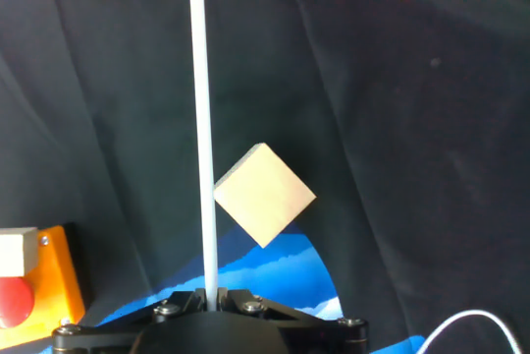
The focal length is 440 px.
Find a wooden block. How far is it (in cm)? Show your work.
Pixel: (262, 195)
Edge pixels: (233, 165), (290, 222)
Apparent size = √((290 − 233)² + (222 − 165)²) = 81 px
Actual size ≈ 6.3 cm
Distance from the camera = focal length × actual size / apparent size = 440 × 6.3 / 81 = 34.2 cm
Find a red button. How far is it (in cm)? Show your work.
Pixel: (5, 300)
Edge pixels: (5, 277), (5, 327)
Apparent size = 327 − 277 = 50 px
Actual size ≈ 3.6 cm
Distance from the camera = focal length × actual size / apparent size = 440 × 3.6 / 50 = 31.7 cm
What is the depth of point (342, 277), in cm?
40.9
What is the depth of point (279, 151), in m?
0.403
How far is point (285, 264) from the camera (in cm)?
40.7
